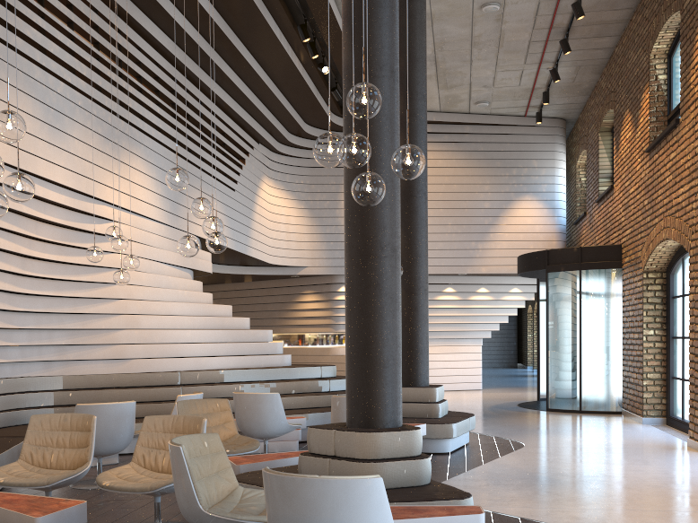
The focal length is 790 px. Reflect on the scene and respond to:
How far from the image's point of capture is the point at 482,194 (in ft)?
58.7

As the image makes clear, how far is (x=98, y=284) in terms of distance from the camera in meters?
9.17

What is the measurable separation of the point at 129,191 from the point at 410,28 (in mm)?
3875

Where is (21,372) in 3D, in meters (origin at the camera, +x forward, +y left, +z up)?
(8.63, 3.65, -1.23)

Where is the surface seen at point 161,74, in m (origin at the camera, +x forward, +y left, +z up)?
(11.13, 2.56, 2.53)

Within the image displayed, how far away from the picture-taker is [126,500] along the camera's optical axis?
6.23m

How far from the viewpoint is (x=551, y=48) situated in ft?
46.0

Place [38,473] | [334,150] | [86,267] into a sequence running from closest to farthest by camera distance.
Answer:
[334,150] → [38,473] → [86,267]

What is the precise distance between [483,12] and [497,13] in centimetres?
23

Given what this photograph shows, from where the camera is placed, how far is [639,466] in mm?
7664

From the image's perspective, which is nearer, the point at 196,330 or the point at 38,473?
the point at 38,473

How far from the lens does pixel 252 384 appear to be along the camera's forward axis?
33.3 feet

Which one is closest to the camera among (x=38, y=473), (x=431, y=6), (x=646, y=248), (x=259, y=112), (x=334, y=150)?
(x=334, y=150)

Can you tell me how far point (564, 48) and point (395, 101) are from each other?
8756 millimetres

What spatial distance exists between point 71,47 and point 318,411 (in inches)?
198

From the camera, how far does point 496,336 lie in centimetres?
3417

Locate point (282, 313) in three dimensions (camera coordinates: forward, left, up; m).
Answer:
(18.86, 1.60, -1.25)

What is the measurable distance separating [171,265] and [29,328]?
2.46 meters

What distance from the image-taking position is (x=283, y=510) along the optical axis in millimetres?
3081

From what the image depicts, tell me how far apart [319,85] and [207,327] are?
20.3 ft

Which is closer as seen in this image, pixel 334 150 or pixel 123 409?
pixel 334 150

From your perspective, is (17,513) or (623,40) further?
(623,40)

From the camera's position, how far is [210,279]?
60.4ft
